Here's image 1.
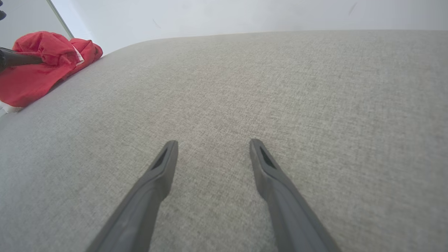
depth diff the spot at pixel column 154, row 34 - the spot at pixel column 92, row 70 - 339 mm.
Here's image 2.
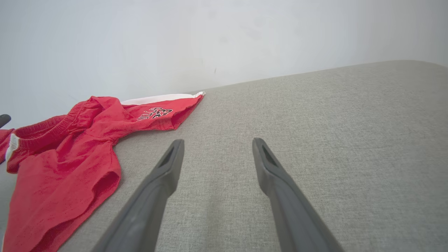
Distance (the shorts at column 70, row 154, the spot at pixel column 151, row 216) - 291 mm.
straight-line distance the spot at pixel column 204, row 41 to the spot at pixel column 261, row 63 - 181 mm.
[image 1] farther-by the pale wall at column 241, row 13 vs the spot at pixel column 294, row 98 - 346 mm.
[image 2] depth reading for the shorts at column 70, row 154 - 263 mm.
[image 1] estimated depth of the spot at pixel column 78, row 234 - 94 mm.
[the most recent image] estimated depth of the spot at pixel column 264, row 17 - 444 mm.
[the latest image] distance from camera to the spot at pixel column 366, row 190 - 146 mm.
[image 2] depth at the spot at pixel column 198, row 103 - 340 mm.
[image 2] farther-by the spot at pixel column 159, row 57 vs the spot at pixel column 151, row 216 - 468 mm.
